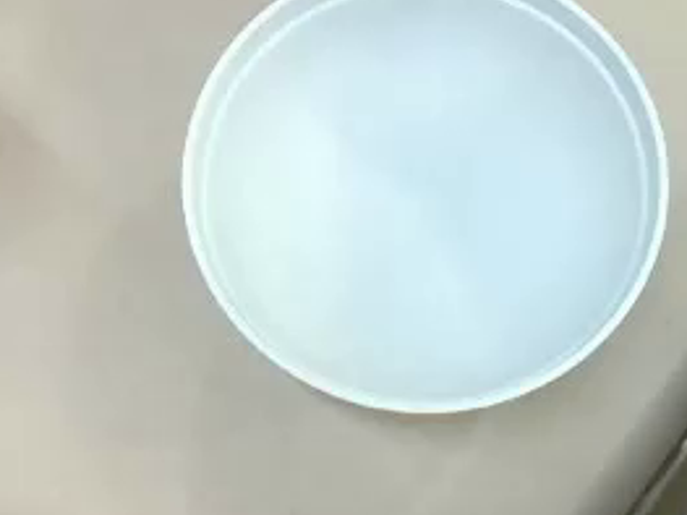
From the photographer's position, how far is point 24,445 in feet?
0.836

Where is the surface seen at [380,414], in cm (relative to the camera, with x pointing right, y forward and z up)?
(0.9, 25.0, -4.2)

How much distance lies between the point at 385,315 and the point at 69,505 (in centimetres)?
10.2

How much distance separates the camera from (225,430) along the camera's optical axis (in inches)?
9.93

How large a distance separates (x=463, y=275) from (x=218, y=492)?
89 millimetres

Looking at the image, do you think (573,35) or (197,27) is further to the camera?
(197,27)

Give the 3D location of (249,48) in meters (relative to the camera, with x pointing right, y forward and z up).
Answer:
(-0.024, 0.231, 0.051)

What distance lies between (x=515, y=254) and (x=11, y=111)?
0.158m

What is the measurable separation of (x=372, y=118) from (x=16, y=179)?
10.7 centimetres

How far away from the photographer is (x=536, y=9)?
233 mm

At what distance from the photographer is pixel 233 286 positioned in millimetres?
229

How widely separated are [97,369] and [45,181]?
5.9 cm

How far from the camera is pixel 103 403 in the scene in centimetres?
25.6

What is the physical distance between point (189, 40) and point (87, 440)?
0.393ft

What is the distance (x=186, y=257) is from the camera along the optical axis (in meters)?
0.265

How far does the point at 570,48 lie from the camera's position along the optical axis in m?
0.234

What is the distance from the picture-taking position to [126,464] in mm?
252

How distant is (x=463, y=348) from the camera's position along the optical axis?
0.253 meters

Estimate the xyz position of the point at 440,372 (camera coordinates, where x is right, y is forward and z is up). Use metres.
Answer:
(0.025, 0.248, -0.030)
